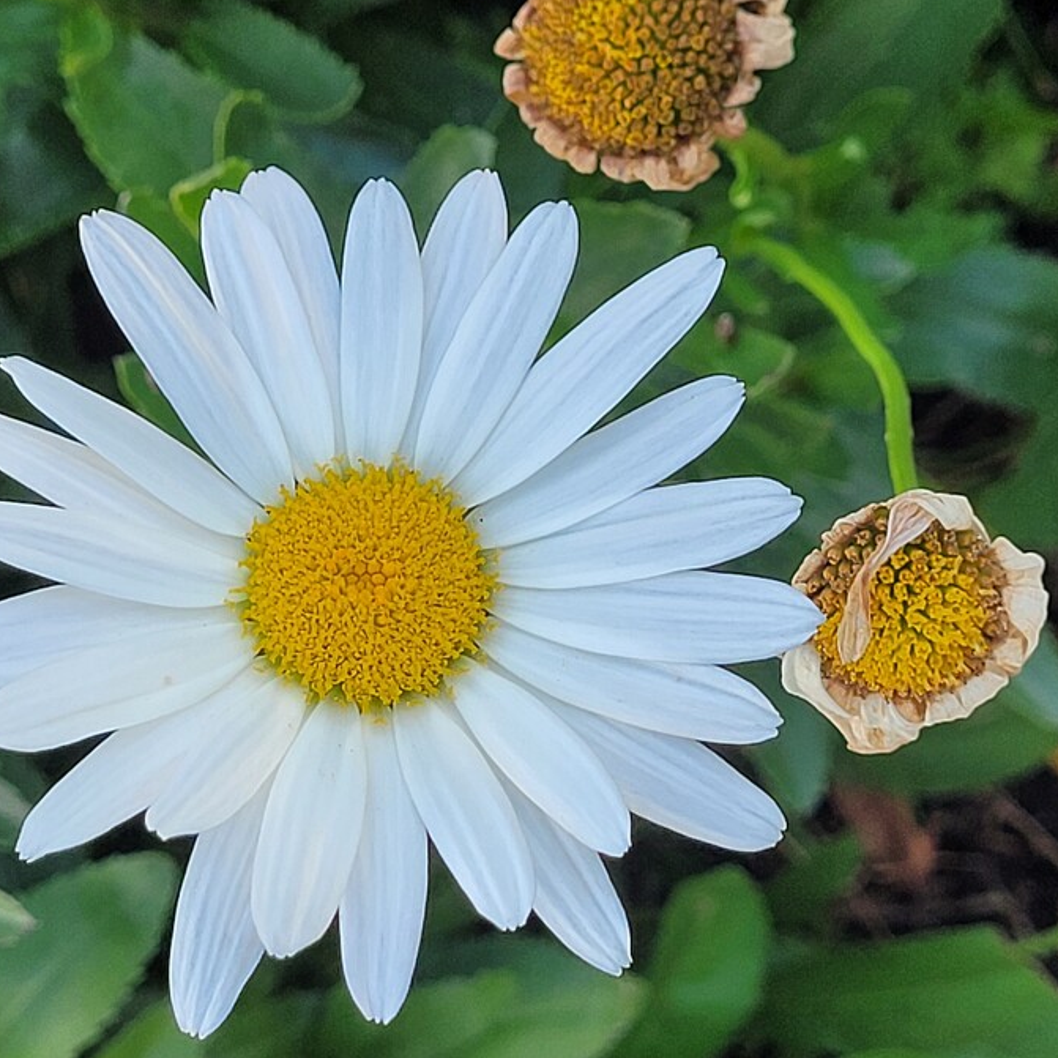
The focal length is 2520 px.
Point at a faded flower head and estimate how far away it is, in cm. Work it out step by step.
Pixel: (913, 618)
Opposite edges: (823, 711), (987, 536)
Apparent size = √((987 − 823)² + (711 − 536)²) = 240 px
Actual size ≈ 2.1 cm
Distance = focal length × actual size ÷ apparent size = 2520 × 2.1 ÷ 240 = 22.1 cm
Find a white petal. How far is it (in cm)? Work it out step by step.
Pixel: (670, 617)
Opposite edges: (495, 612), (819, 620)
Apparent size = √((819 − 495)² + (620 − 612)²) = 324 px
Actual size ≈ 2.8 cm
Distance = focal length × actual size ÷ apparent size = 2520 × 2.8 ÷ 324 = 21.8 cm
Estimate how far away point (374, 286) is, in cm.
21.8
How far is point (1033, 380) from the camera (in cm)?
30.5
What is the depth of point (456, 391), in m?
0.224
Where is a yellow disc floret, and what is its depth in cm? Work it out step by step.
Pixel: (365, 585)
Opposite edges: (245, 579), (491, 588)
Apparent size = √((491 − 245)² + (588 − 579)²) = 246 px
Actual size ≈ 2.2 cm
Distance = focal length × actual size ÷ apparent size = 2520 × 2.2 ÷ 246 = 22.5 cm
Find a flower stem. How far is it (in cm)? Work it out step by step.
Pixel: (860, 342)
Opposite edges: (767, 237), (915, 486)
Apparent size = √((915 − 767)² + (486 − 237)²) = 290 px
Actual size ≈ 2.7 cm
Distance = focal length × actual size ÷ apparent size = 2520 × 2.7 ÷ 290 = 23.5 cm
